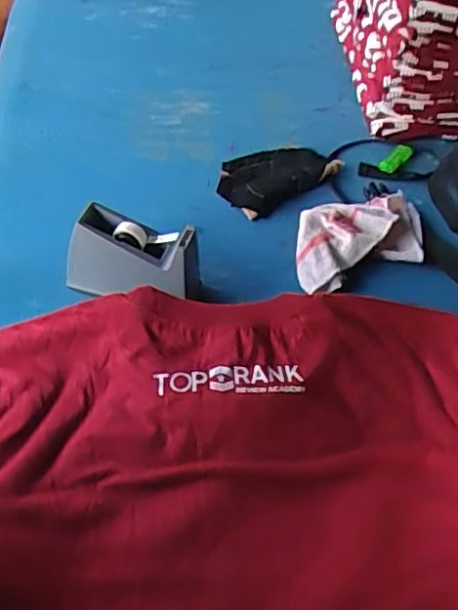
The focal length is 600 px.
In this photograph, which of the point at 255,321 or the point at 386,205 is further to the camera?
the point at 386,205

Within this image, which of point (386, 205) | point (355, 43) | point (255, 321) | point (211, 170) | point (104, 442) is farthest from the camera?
point (355, 43)

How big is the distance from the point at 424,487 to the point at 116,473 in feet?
0.829

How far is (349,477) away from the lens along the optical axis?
0.481 meters

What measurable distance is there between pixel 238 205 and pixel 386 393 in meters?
0.348

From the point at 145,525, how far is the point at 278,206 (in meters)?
0.452

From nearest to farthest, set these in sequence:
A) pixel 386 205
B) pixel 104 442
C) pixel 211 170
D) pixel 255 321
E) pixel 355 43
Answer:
1. pixel 104 442
2. pixel 255 321
3. pixel 386 205
4. pixel 211 170
5. pixel 355 43

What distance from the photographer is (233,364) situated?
52.7 centimetres

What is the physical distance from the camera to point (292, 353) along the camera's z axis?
537 millimetres

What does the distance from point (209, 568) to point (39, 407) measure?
0.201m

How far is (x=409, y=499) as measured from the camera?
0.469 m

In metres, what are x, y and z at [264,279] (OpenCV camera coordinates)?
(0.042, -0.029, 0.704)

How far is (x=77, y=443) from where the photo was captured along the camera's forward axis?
1.611 ft

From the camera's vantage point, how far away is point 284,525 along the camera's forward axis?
0.456 m

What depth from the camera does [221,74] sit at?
1.011 metres

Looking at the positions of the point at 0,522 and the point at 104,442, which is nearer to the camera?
the point at 0,522

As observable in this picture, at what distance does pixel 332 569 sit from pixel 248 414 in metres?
0.142

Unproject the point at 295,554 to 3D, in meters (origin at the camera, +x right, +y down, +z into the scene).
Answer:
(0.051, 0.192, 0.442)

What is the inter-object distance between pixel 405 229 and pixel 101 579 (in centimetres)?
52.8

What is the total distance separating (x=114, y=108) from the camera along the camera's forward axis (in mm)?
942

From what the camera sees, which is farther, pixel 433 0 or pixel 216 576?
pixel 433 0

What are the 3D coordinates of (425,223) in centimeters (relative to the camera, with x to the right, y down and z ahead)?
(25.6, -10.5, 77.7)

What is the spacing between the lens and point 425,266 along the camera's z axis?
0.723 meters
